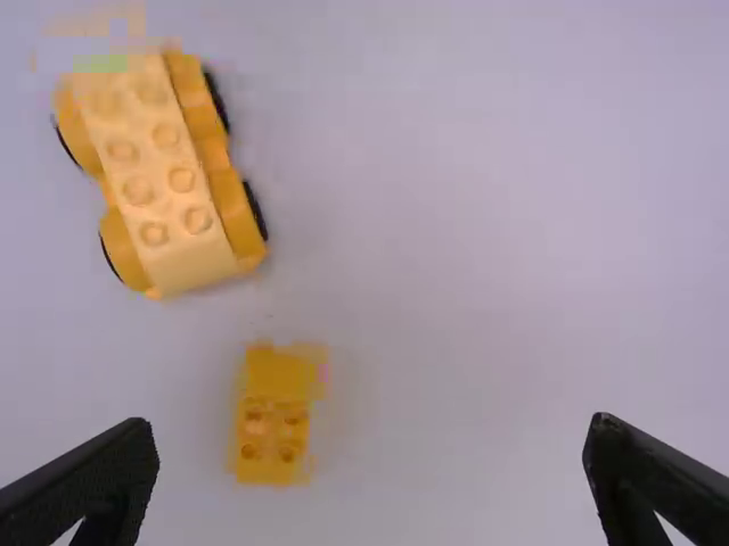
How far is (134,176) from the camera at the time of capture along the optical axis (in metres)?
0.161

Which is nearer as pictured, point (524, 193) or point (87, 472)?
point (87, 472)

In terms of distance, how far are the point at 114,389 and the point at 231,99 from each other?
0.467ft

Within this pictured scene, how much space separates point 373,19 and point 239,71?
69 mm

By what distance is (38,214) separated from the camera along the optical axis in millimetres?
192

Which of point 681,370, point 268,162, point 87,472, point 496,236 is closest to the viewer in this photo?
point 87,472

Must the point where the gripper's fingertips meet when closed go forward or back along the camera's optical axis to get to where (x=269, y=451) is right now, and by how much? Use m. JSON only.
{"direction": "forward", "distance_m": 0.095}

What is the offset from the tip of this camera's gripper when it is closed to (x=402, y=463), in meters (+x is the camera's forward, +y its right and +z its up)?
(0.130, 0.018, -0.059)

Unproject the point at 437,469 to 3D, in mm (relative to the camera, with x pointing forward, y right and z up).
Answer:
(228, 37, -98)

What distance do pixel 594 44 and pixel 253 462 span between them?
0.269 meters

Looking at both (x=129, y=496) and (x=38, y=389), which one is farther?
(x=38, y=389)

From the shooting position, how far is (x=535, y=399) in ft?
0.777

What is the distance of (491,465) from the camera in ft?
0.765

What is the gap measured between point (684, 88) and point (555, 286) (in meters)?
0.136

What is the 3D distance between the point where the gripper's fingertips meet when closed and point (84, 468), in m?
0.052

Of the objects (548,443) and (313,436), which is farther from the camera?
(548,443)

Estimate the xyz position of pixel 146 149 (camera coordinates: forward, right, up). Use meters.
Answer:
(0.162, -0.080, 0.047)

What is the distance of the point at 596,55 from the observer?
23.7 centimetres

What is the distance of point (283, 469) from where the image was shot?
0.630 ft

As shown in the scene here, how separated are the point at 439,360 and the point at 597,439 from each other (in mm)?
137

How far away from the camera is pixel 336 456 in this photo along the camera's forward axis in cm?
21.8

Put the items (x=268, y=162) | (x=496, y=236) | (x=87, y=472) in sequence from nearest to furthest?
(x=87, y=472) < (x=268, y=162) < (x=496, y=236)

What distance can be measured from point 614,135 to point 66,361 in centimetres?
29.4

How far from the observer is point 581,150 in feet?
0.777

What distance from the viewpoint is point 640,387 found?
9.78 inches

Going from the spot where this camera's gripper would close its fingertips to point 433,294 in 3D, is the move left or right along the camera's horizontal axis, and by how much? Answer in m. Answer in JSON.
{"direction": "right", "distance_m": 0.033}

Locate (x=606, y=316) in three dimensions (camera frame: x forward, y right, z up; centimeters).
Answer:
(24.3, 13.2, -2.1)
